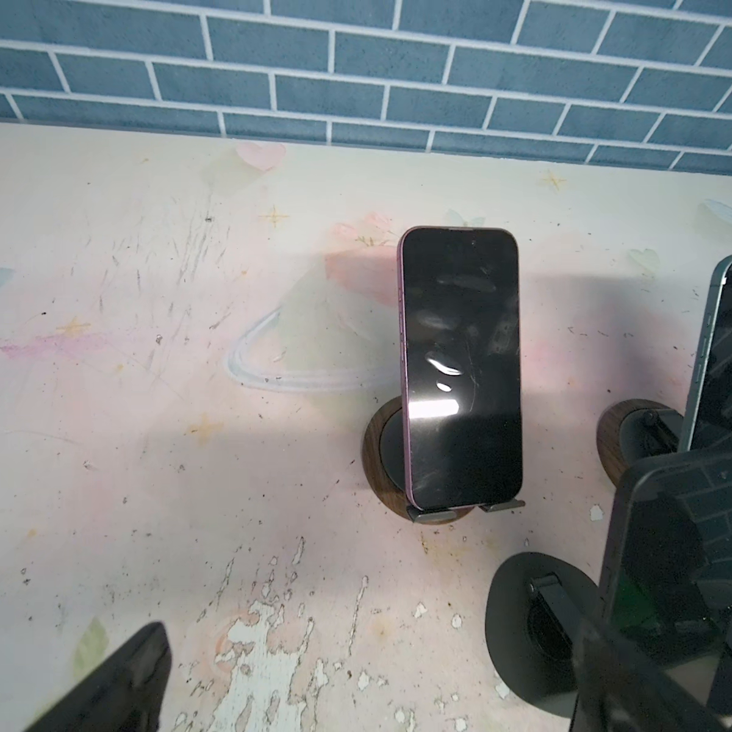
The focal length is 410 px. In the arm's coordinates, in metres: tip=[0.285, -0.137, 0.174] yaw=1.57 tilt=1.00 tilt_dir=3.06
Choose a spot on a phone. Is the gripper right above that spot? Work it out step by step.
Phone: pixel (455, 265)
Spot straight below the gripper: (324, 652)
Error right in the picture ≈ 0.057 m
Error up in the picture ≈ 0.171 m
Picture right, in the arm's axes = (cos(yaw), sin(yaw)) = (cos(1.57), sin(1.57)) = (0.001, 1.000)
Picture up, in the arm's axes = (-sin(yaw), cos(yaw)) = (-1.000, 0.001)
Move = error right · picture right + error up · picture up = 0.057 · (0.001, 1.000) + 0.171 · (-1.000, 0.001) = (-0.171, 0.057) m
Goal = tip + move = (0.285, -0.137) + (-0.171, 0.057) = (0.114, -0.080) m
Distance to move = √((-0.171)² + 0.057²) = 0.180 m
Lined up (within 0.02 m)? 0.180 ≥ 0.02, so no
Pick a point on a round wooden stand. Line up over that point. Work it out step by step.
Round wooden stand: pixel (387, 491)
Spot straight below the gripper: (324, 652)
Error right in the picture ≈ 0.038 m
Error up in the picture ≈ 0.089 m
Picture right, in the arm's axes = (cos(yaw), sin(yaw)) = (cos(1.57), sin(1.57)) = (0.001, 1.000)
Picture up, in the arm's axes = (-sin(yaw), cos(yaw)) = (-1.000, 0.001)
Move = error right · picture right + error up · picture up = 0.038 · (0.001, 1.000) + 0.089 · (-1.000, 0.001) = (-0.089, 0.038) m
Goal = tip + move = (0.285, -0.137) + (-0.089, 0.038) = (0.196, -0.099) m
Distance to move = √((-0.089)² + 0.038²) = 0.097 m
Lined up already (within 0.02 m)? 0.097 ≥ 0.02, so no
